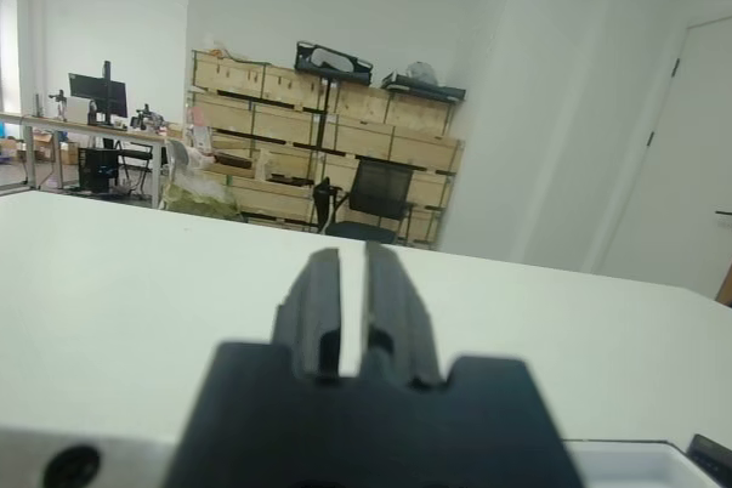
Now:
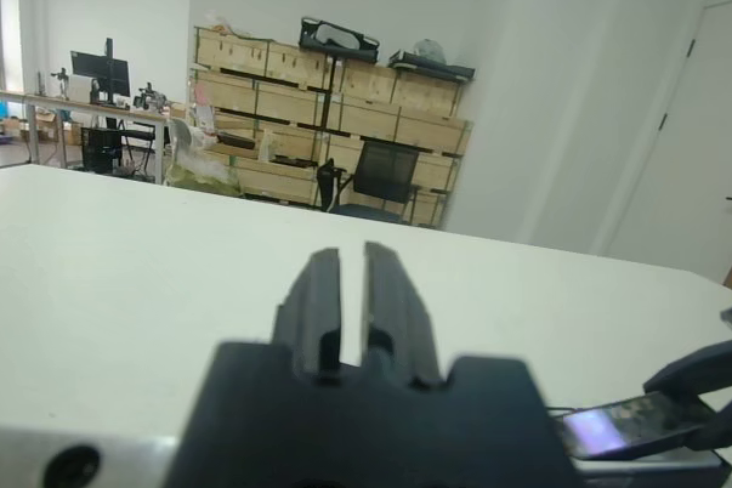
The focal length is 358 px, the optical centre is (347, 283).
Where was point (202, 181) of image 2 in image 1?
[199, 201]
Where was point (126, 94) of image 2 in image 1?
[124, 115]
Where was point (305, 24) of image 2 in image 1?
[300, 48]
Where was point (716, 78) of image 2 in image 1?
[702, 95]
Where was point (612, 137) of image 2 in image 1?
[601, 154]
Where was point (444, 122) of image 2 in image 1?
[437, 141]
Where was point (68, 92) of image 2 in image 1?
[66, 114]
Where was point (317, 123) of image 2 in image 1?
[312, 142]
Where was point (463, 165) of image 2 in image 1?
[456, 182]
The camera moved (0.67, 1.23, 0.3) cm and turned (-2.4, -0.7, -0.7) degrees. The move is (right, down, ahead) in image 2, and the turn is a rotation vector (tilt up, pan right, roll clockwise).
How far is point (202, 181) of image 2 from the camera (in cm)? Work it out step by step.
Same point in image 1: (199, 201)
Lens distortion: small
Corrected for the turn = (199, 201) rotated by (2.4, 0.7, 0.7) degrees = (204, 184)
Shift in y = 184 - 181 = 3 px, too small to triangulate
Estimated depth ≈ 224.1 cm
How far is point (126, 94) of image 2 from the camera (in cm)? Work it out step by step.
Same point in image 1: (124, 115)
Lens distortion: small
Corrected for the turn = (124, 115) rotated by (2.4, 0.7, 0.7) degrees = (128, 95)
Shift in x = 128 - 126 = 2 px, too small to triangulate
Estimated depth ≈ 317.6 cm
